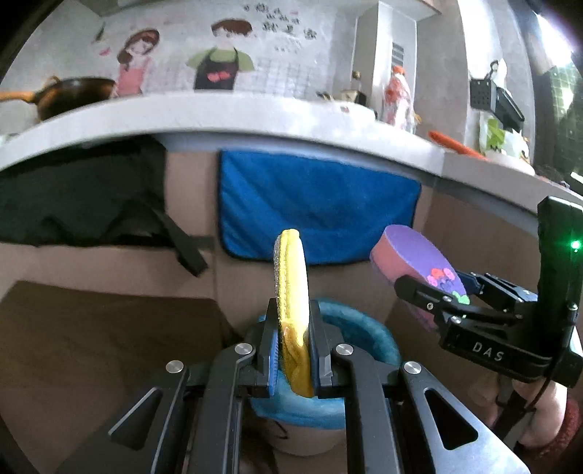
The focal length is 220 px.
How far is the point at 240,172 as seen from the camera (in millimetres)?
294

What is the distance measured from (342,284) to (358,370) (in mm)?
386

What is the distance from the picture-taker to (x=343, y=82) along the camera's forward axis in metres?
0.75

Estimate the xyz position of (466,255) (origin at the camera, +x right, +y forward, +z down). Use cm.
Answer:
(31.9, 32.0, 1.7)

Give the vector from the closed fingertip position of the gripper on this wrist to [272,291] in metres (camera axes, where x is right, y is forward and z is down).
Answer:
(-0.036, 0.273, 0.048)

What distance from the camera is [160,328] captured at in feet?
0.96

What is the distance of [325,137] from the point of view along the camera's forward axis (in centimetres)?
28.5

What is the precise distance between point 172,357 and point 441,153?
56.7 centimetres

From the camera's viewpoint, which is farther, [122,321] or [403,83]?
[403,83]

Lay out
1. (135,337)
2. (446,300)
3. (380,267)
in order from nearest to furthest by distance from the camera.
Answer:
(446,300), (380,267), (135,337)

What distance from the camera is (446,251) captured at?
0.37 m

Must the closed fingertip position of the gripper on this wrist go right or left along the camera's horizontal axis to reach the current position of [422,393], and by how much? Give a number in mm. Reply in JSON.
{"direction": "right", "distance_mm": 39}

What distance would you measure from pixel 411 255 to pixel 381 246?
0.03 meters

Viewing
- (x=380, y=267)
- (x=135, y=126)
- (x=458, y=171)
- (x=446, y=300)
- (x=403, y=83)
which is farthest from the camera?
(x=403, y=83)

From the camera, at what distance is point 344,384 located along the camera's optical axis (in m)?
0.06

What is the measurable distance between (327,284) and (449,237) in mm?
265

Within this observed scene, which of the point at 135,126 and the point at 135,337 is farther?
the point at 135,337

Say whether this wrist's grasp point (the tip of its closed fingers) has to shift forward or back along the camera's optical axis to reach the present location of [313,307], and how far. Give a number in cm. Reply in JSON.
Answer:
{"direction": "back", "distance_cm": 2.5}

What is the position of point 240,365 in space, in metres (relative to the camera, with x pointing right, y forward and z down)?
(-0.018, 0.068, 0.041)

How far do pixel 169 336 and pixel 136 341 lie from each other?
0.181 feet

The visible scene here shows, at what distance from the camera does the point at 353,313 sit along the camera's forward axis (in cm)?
40.3

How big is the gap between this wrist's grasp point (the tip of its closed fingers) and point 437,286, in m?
0.11

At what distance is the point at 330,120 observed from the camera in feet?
0.90

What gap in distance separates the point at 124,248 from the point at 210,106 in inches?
10.61

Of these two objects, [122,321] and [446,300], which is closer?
[446,300]

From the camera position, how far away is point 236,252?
343 millimetres

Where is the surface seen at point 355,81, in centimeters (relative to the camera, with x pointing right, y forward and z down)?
(21.2, 58.7, -55.6)
